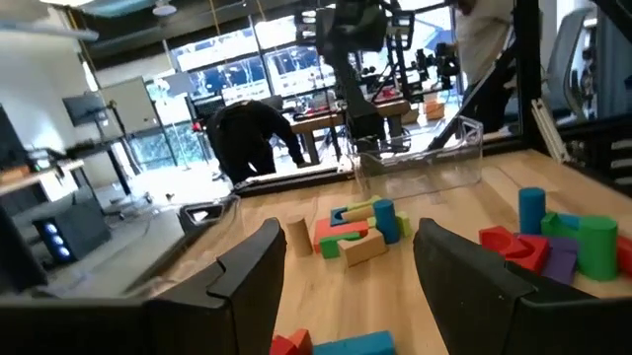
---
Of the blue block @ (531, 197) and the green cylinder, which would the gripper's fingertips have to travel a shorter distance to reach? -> The green cylinder
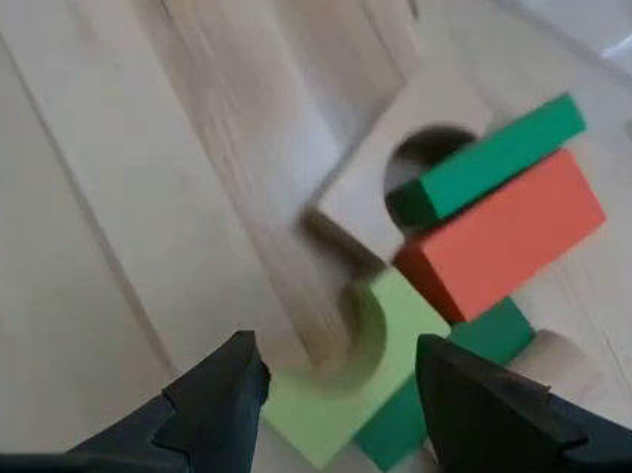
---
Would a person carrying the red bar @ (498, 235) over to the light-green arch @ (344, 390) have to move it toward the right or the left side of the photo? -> Left
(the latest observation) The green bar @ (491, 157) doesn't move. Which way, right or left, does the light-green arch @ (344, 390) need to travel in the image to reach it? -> Right
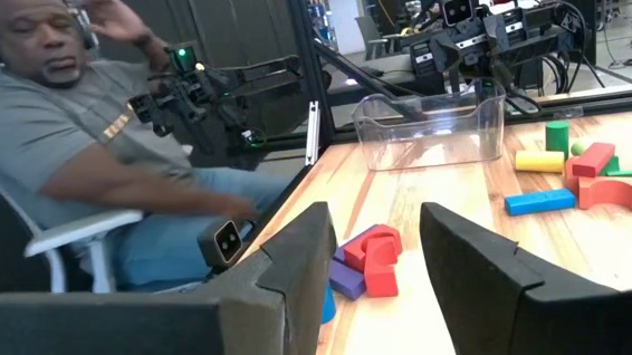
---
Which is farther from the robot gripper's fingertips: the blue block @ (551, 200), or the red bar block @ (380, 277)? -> The blue block
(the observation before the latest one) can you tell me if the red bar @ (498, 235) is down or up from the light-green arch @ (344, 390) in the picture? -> Up
